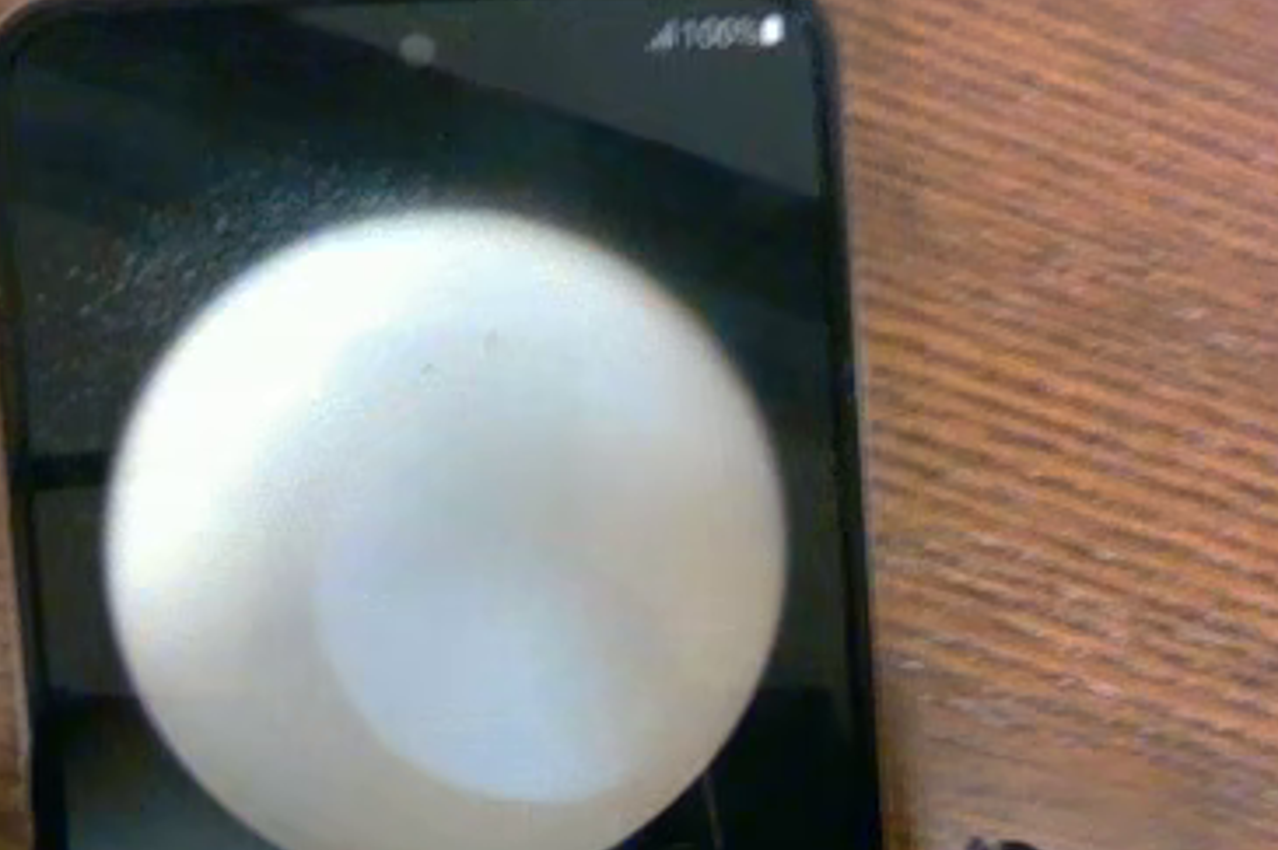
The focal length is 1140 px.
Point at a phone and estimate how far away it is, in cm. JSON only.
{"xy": [425, 204], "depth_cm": 9.7}
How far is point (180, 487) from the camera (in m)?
0.10
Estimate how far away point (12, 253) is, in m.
0.10
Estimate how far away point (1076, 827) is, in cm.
10.9
